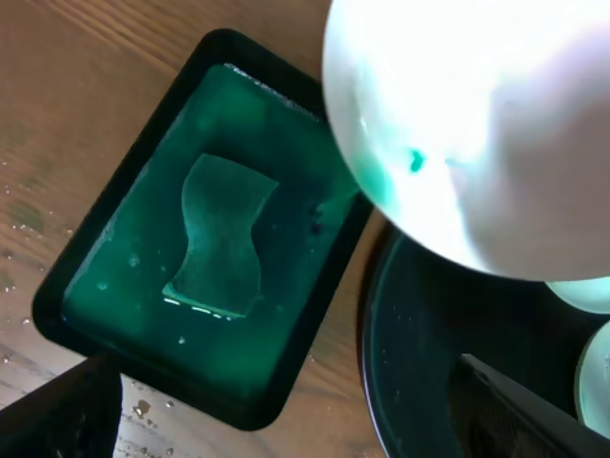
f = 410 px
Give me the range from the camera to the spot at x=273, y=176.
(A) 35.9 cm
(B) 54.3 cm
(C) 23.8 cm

(A) 35.9 cm

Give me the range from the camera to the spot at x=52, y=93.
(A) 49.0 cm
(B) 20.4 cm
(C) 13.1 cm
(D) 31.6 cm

(D) 31.6 cm

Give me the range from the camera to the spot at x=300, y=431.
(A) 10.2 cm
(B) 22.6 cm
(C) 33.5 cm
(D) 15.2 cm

(C) 33.5 cm

